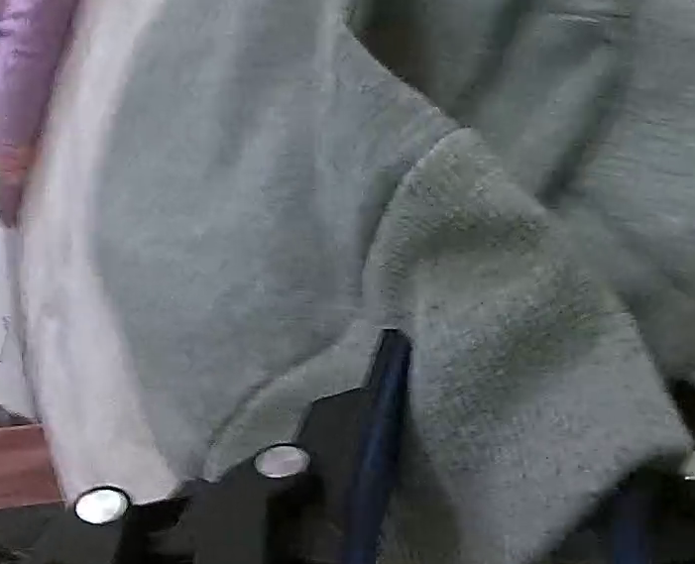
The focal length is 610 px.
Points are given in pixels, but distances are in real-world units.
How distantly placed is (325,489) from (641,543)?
42mm

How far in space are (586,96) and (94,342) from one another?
0.615 meters

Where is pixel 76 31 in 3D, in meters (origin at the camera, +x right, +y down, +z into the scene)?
(-0.392, -0.322, 0.739)

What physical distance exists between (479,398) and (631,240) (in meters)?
0.054

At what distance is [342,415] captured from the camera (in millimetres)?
97

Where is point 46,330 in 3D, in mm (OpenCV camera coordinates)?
(-487, 90, 895)

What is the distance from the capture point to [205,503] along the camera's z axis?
0.076m

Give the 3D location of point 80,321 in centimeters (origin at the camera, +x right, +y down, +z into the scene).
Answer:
(-32.2, 5.5, 68.5)

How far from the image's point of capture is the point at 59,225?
2.513 ft

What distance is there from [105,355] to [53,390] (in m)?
0.388

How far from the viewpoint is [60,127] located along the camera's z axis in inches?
30.76

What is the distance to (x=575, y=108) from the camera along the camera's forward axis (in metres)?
0.132

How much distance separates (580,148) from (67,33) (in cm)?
82.6

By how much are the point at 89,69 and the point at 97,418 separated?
399mm

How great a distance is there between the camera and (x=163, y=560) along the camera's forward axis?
74mm

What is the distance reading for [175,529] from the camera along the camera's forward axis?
0.078 m

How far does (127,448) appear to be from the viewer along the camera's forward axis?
1.888ft

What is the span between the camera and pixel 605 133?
132mm
